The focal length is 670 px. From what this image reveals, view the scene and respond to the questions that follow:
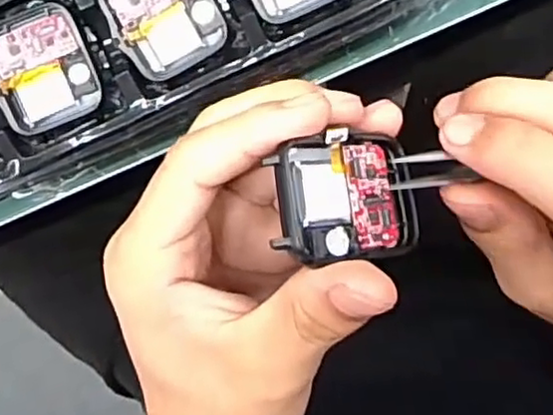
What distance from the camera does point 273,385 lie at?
20.7 centimetres

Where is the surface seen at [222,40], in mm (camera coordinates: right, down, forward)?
(-20, -63, 242)

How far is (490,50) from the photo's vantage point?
0.540 metres

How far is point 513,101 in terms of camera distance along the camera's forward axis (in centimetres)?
19.1

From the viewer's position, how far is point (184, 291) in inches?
8.31

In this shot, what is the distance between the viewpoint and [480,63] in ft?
1.795

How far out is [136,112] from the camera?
24.7 cm

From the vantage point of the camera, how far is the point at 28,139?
25.1cm

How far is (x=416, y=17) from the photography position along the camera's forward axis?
0.337 metres

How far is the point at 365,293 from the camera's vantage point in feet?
0.566
